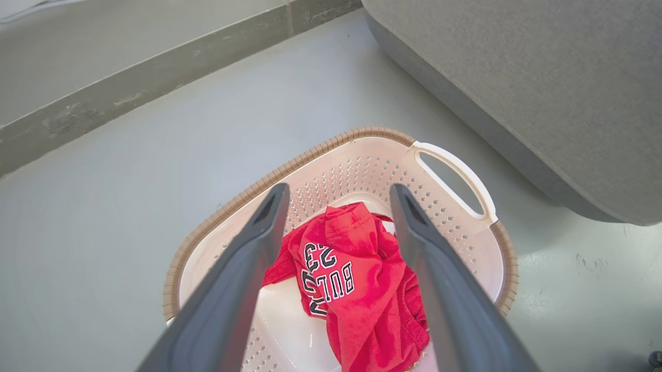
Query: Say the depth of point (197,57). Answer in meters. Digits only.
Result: 0.443
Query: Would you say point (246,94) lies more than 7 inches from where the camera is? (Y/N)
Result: Y
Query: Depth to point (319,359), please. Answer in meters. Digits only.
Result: 0.300
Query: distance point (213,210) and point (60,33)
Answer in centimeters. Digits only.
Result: 42.9
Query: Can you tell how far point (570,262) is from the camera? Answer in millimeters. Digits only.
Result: 376
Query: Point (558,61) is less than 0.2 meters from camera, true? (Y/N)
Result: N
